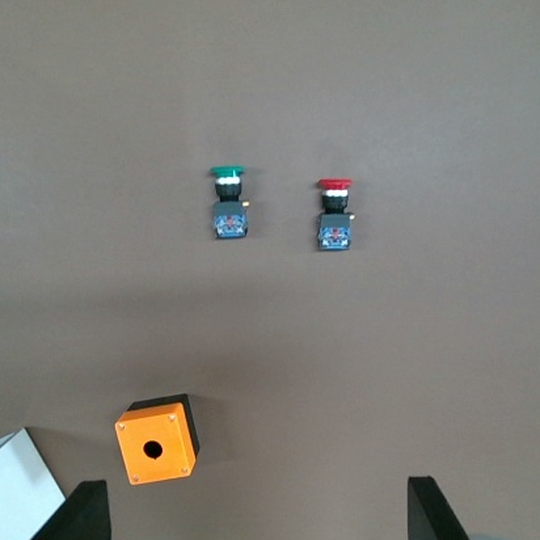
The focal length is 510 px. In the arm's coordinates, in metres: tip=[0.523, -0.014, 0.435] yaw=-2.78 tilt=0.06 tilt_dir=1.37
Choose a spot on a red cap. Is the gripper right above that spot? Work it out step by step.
Red cap: pixel (329, 182)
Going straight down, the gripper lands at: (292, 289)
Error right in the picture ≈ 0.043 m
Error up in the picture ≈ 0.122 m
Picture right, in the arm's axes = (cos(yaw), sin(yaw)) = (cos(-2.78), sin(-2.78)) = (-0.935, -0.354)
Picture up, in the arm's axes = (-sin(yaw), cos(yaw)) = (0.354, -0.935)
Move = error right * picture right + error up * picture up = 0.043 * (-0.935, -0.354) + 0.122 * (0.354, -0.935) = (0.003, -0.129) m
New position = tip + move = (0.523, -0.014) + (0.003, -0.129) = (0.526, -0.143) m
Length of the move = sqrt(0.003^2 + (-0.129)^2) = 0.129 m
Lined up (within 0.02 m)? 0.129 >= 0.02, so no
